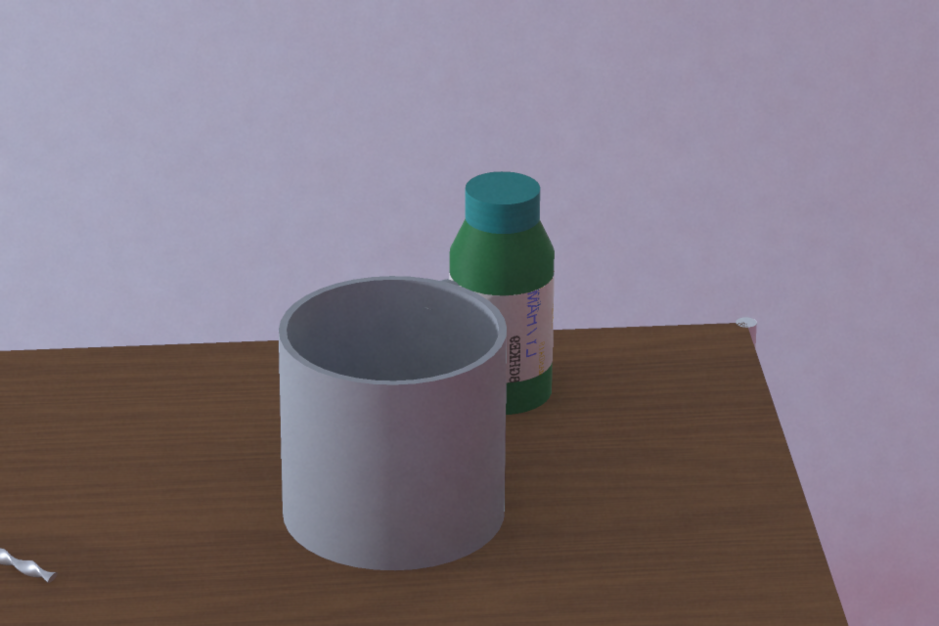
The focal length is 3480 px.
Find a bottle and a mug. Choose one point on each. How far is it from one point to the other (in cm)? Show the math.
Bottle: at (511, 277), depth ≈ 138.6 cm
Mug: at (392, 438), depth ≈ 128.4 cm
Offset in the image plane ≈ 7.5 cm
Depth offset = 138.6 − 128.4 = 10.2 cm
Total distance = √(offset in the image plane² + depth offset²) = √(7.5² + 10.2²) = 12.7 cm
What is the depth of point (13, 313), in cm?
211.8
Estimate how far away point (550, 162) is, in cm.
213.8
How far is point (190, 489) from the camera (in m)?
1.362
